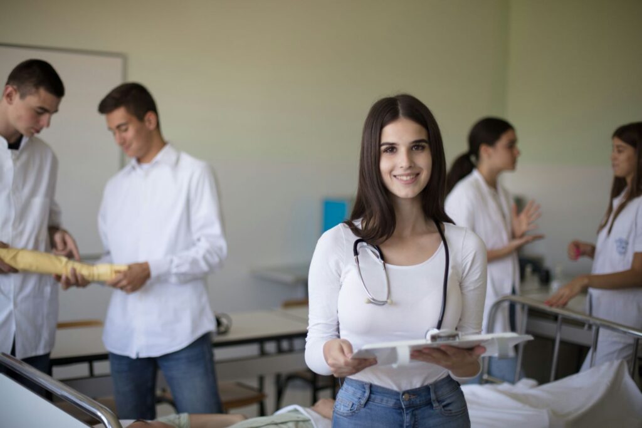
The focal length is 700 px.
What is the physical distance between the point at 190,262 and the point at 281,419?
2.48ft

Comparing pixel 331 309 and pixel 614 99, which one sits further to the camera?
pixel 614 99

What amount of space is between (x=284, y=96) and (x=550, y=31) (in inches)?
86.2

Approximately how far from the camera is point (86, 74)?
4977 mm

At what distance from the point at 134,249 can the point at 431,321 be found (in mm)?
1600

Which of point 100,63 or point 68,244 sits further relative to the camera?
point 100,63

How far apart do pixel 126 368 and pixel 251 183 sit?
3.09 m

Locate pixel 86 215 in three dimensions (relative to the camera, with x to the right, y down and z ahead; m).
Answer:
(-1.70, 0.01, 5.07)

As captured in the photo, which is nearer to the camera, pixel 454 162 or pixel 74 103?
pixel 454 162

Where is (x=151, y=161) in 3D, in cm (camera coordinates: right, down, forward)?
(-72, -22, 295)

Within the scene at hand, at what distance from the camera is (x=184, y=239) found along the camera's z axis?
2.94 metres

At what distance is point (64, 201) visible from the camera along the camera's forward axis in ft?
16.4

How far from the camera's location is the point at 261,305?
5.98 meters

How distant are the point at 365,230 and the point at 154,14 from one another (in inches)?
157

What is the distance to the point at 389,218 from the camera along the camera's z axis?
1.82 m

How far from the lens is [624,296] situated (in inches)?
128

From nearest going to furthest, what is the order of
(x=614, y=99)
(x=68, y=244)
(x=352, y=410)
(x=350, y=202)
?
(x=352, y=410)
(x=68, y=244)
(x=614, y=99)
(x=350, y=202)

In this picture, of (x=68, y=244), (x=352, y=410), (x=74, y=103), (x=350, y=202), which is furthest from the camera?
(x=350, y=202)

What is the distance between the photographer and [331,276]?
177 cm

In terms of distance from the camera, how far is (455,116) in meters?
6.82

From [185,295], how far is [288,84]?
3.34 meters

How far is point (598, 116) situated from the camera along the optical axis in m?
4.28

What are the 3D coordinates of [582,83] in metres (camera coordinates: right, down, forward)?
(1.65, -0.82, 4.41)
